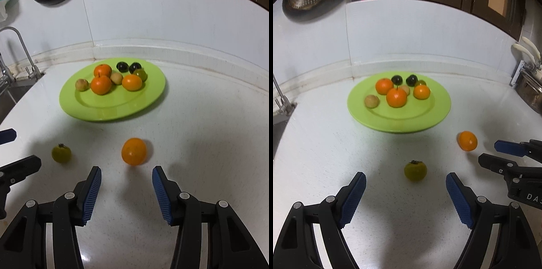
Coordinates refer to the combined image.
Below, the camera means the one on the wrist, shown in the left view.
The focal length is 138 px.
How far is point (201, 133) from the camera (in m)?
0.19
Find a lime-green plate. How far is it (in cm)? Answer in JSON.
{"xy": [84, 110], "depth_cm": 22.6}
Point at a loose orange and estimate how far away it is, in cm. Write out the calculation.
Location: (133, 151)
Edges: (134, 137), (134, 166)
Span in the image = 166 - 137 = 29 px
Actual span ≈ 3.4 cm
Distance from the camera = focal length * actual span / span in the image = 138 * 3.4 / 29 = 16.2 cm
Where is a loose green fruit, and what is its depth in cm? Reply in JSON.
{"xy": [61, 154], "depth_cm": 17.0}
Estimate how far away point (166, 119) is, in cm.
21.3
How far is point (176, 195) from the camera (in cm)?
7.7
